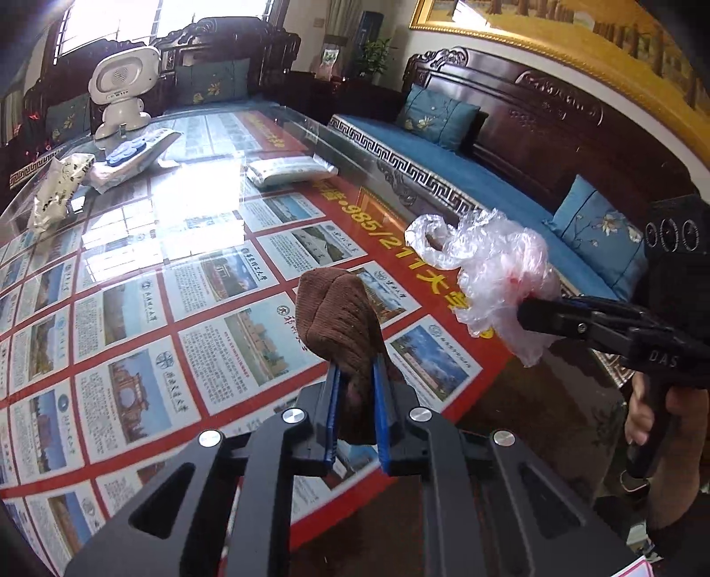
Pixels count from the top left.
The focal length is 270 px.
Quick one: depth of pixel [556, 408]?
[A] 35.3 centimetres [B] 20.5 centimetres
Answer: B
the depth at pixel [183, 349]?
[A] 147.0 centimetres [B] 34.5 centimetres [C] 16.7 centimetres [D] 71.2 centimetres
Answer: C
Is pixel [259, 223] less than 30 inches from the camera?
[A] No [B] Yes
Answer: B
